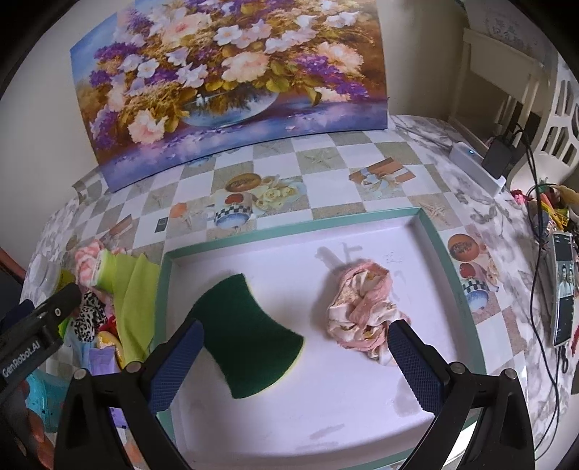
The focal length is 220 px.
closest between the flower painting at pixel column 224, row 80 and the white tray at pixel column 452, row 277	white tray
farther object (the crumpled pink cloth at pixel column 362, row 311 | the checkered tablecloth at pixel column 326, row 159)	checkered tablecloth
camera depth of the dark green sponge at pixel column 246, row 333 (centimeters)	17
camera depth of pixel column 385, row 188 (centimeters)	27
